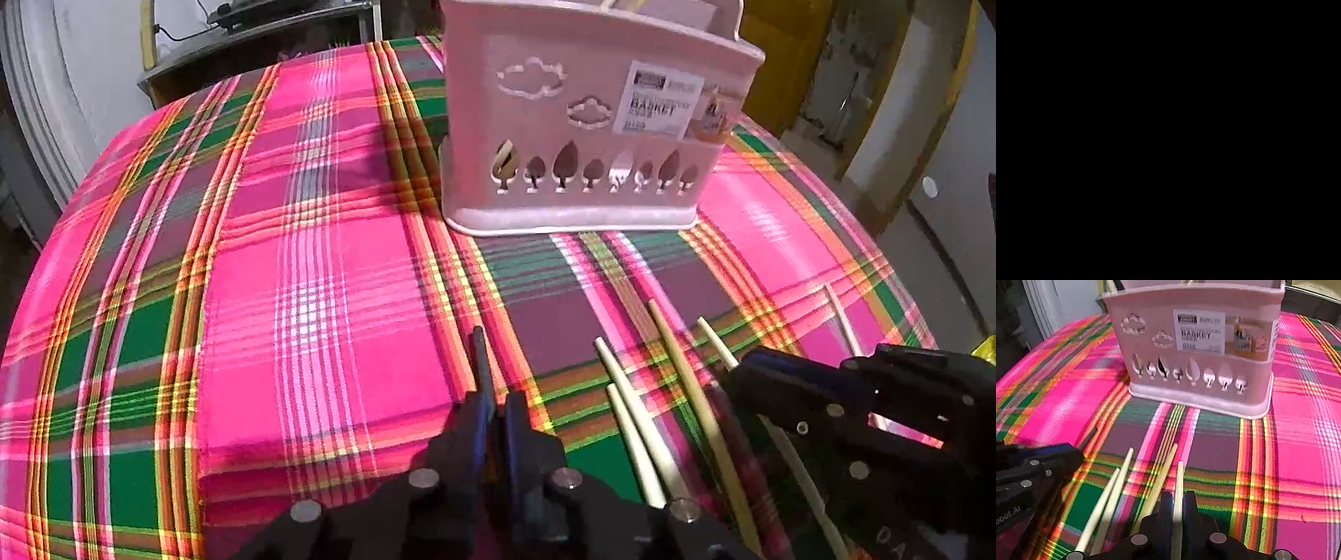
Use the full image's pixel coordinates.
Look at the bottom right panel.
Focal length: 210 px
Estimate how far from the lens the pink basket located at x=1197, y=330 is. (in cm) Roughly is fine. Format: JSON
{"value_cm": 14}
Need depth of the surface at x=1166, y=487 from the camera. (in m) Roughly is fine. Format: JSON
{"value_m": 0.14}
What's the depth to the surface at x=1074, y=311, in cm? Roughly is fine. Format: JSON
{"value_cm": 100}
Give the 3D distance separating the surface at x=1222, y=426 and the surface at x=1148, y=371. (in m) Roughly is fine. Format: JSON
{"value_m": 0.09}
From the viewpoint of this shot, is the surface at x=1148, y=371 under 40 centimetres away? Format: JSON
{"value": true}
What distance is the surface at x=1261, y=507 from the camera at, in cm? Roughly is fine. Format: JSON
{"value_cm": 11}
